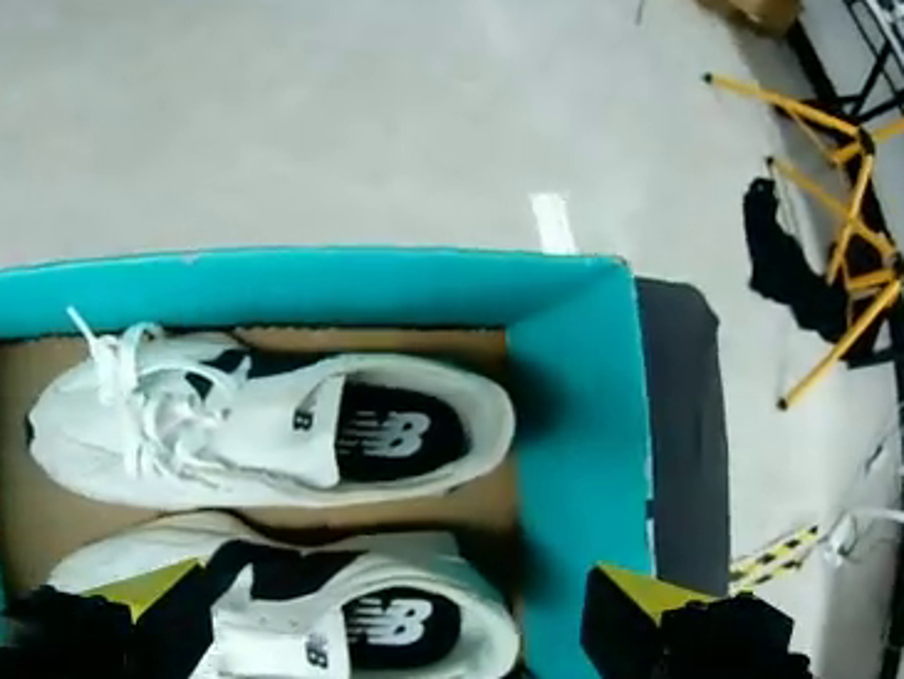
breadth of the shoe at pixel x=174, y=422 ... 8.1 cm
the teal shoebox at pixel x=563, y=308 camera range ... 29.7 cm
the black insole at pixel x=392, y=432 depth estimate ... 30.7 cm
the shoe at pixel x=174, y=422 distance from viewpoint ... 25.3 cm
